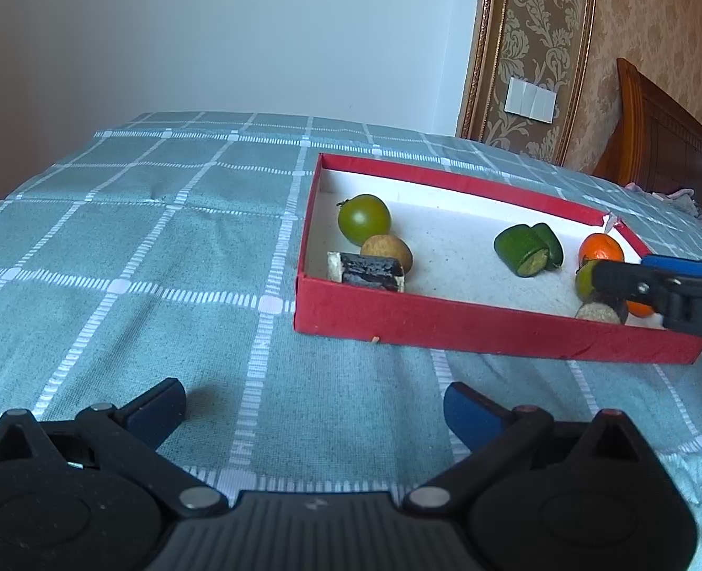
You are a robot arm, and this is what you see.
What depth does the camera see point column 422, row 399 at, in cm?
17 cm.
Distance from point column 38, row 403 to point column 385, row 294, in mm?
165 mm.
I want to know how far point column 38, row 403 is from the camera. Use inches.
5 in.
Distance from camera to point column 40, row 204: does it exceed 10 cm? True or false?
True.
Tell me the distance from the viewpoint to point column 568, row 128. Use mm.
937 mm.
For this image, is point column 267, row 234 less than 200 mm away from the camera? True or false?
False.
